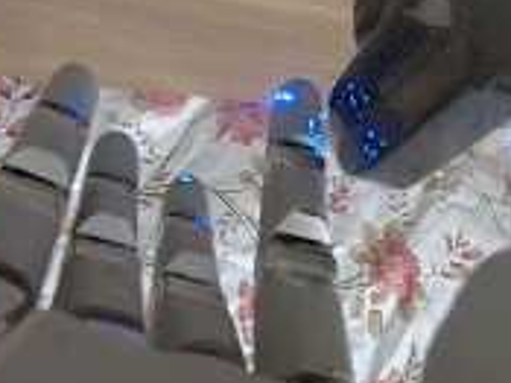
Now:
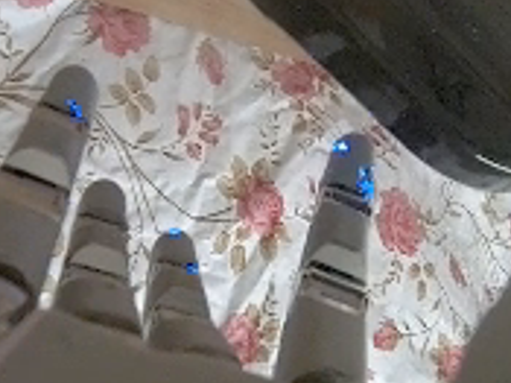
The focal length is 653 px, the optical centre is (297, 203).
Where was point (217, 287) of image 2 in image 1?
[357, 354]
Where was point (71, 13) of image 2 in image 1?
[202, 114]
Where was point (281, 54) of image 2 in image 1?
hidden
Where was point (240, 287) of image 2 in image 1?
[381, 352]
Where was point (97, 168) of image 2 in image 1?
[231, 248]
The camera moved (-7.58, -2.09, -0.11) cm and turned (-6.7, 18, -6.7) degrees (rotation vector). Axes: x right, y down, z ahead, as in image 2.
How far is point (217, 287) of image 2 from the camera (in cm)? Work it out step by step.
In image 1: (357, 354)
Lens distortion: small, but non-square pixels can throw off triangulation
Estimated depth: about 62.2 cm
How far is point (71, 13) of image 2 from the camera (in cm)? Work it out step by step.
In image 1: (202, 114)
Lens distortion: small, but non-square pixels can throw off triangulation
Estimated depth: about 58.8 cm
